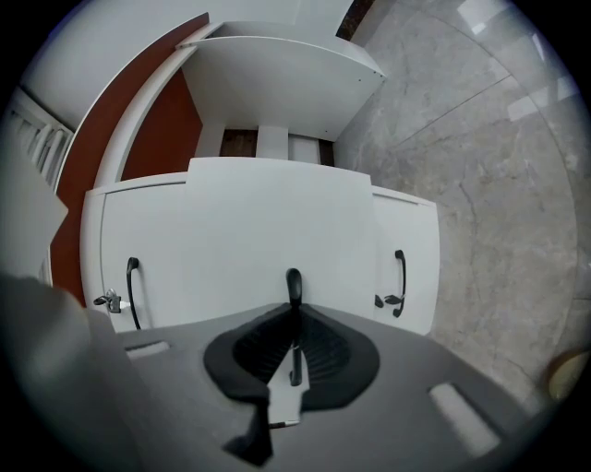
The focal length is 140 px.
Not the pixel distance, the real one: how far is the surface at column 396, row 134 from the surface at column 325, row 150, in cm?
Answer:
47.4cm
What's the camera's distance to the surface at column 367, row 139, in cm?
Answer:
49.4cm
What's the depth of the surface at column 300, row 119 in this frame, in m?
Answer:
0.582m
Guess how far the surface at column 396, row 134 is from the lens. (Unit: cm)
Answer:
35.2cm
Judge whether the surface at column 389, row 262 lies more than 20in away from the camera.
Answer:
no
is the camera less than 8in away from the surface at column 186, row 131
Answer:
no
